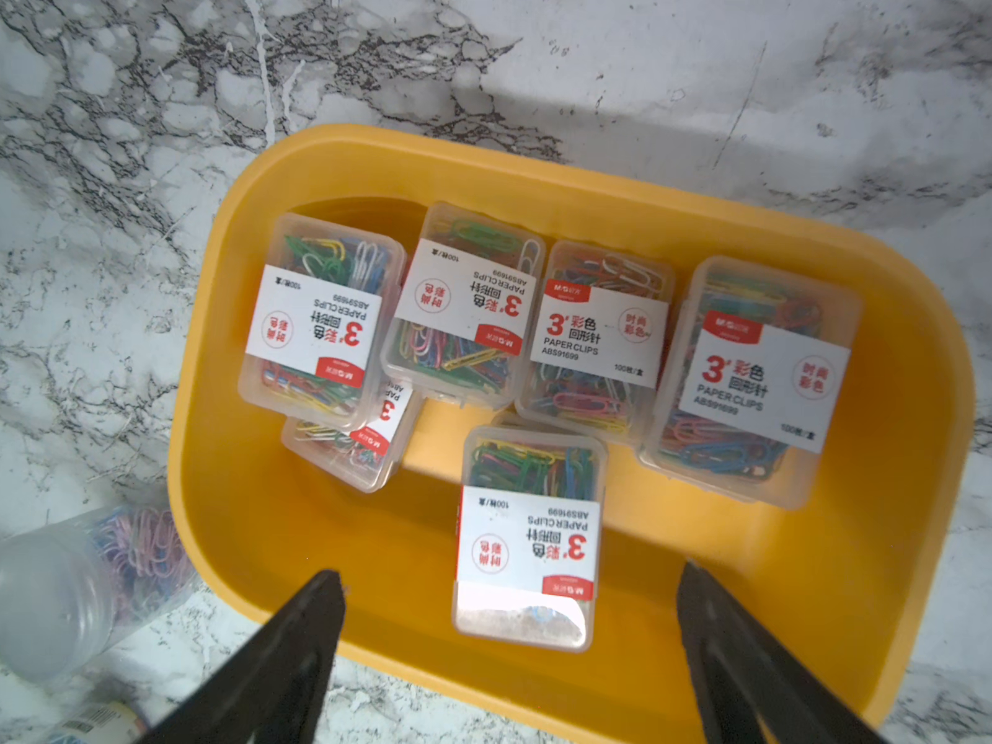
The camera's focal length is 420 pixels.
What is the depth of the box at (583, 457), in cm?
13.5
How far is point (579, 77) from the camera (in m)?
0.20
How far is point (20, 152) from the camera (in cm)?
23.4
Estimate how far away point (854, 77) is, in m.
0.18
